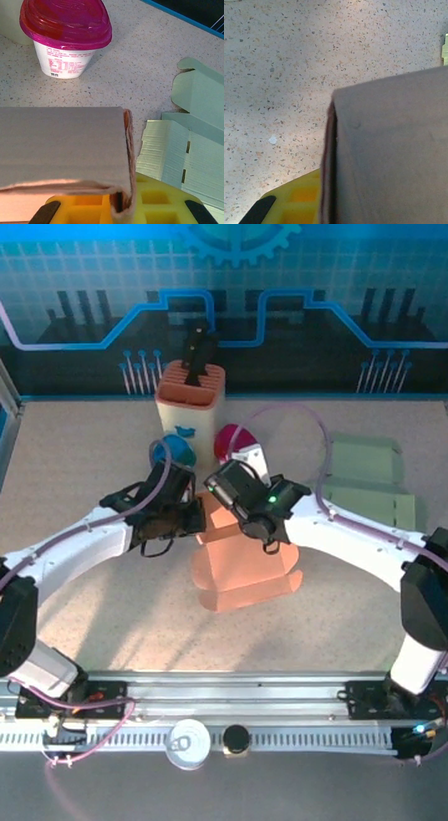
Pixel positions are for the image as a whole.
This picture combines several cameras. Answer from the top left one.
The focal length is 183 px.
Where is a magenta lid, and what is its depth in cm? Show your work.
Location: (65, 34)
Edges: (20, 25), (110, 25)
Span in the image = 110 - 20 = 90 px
Physical span ≈ 9.5 cm
Distance = focal length · physical span / span in the image = 183 · 9.5 / 90 = 19.3 cm
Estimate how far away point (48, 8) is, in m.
0.180
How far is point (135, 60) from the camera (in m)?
0.344
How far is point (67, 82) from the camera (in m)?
0.282
